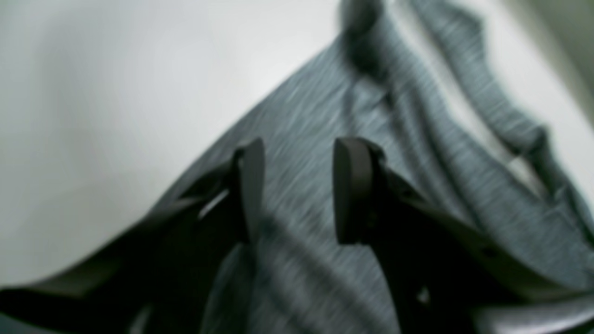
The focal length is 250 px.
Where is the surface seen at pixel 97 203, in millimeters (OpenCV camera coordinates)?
(-100, 17, 123)

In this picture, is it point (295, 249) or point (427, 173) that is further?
point (427, 173)

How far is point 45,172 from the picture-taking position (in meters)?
0.12

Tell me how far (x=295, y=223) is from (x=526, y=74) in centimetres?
41.4

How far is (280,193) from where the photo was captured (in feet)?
0.54

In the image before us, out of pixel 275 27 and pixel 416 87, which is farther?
pixel 416 87

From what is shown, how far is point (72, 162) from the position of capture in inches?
4.80

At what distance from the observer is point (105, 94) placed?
13.4 cm

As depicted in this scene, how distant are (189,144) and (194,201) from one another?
8.0 cm

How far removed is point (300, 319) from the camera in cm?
15.1

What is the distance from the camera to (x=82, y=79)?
132mm

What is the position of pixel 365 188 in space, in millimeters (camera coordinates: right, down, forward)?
(22, 6, 88)

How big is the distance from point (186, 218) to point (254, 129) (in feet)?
0.34

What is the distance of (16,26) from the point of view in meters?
0.13

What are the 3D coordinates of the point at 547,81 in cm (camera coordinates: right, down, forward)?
(38.0, -13.5, 38.2)

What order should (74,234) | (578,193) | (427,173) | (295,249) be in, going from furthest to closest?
1. (578,193)
2. (427,173)
3. (295,249)
4. (74,234)

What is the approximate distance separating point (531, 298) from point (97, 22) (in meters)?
0.21

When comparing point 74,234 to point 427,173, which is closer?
point 74,234

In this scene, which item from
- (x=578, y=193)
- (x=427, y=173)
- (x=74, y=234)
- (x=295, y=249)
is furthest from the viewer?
(x=578, y=193)

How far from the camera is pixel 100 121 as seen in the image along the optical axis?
0.428ft

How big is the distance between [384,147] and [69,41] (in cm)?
21.3

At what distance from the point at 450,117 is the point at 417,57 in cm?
7.0

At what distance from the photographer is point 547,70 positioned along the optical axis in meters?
0.40
